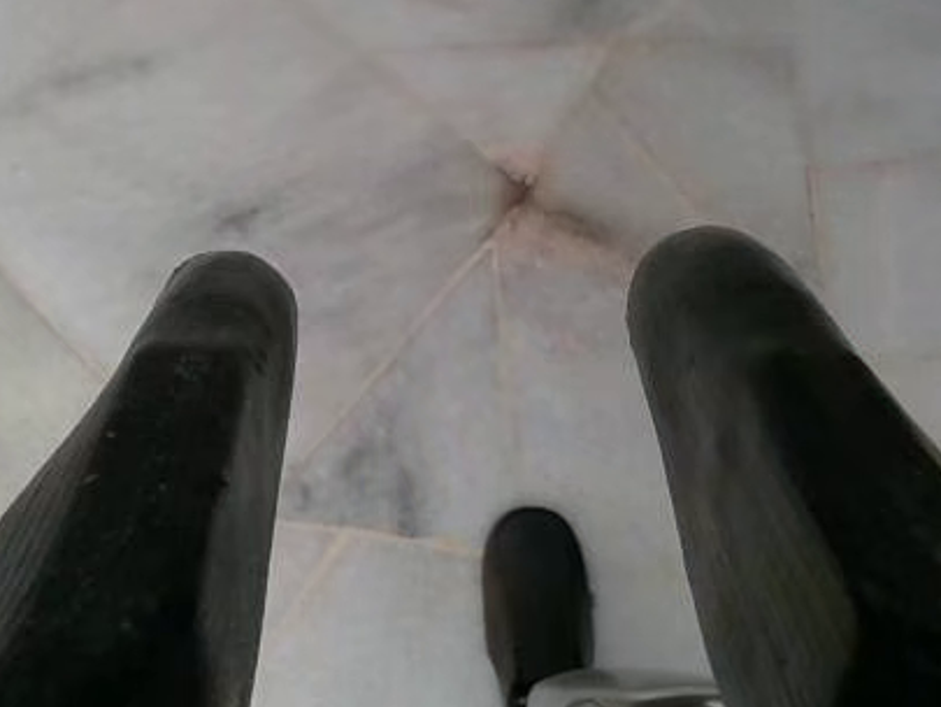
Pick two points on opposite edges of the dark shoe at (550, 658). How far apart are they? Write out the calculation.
Physical size ~ 6.4 cm
Endpoints: (491, 658), (591, 658)
Size in pixels = 591 - 491 = 100 px
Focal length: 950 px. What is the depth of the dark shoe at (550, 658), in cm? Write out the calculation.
Depth = focal length * physical size / size in pixels = 950 * 6.4 / 100 = 60.8 cm
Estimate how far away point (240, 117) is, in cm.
73.6
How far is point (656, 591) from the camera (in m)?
0.633
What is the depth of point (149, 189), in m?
0.723
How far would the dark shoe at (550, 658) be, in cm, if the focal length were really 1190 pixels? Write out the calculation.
Depth = focal length * physical size / size in pixels = 1190 * 6.4 / 100 = 76.2 cm
